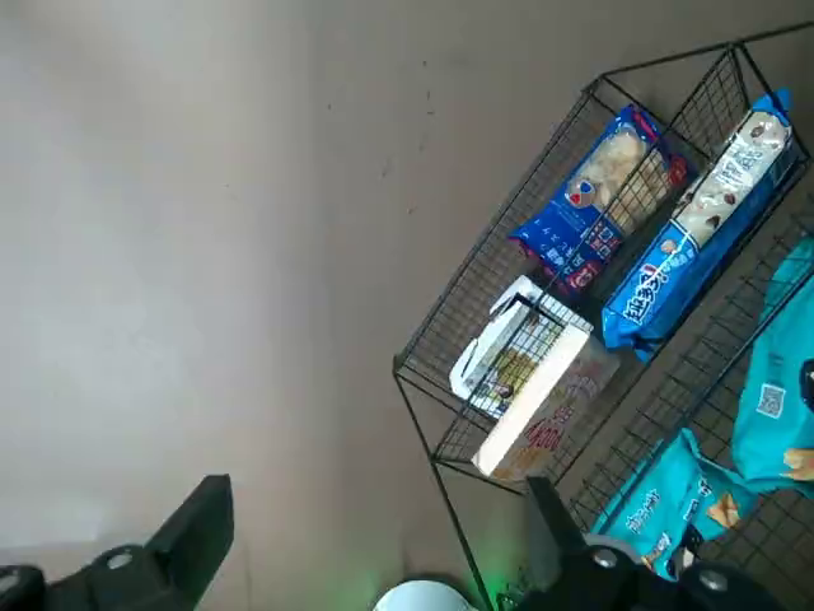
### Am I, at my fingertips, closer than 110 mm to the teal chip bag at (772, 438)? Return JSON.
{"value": false}

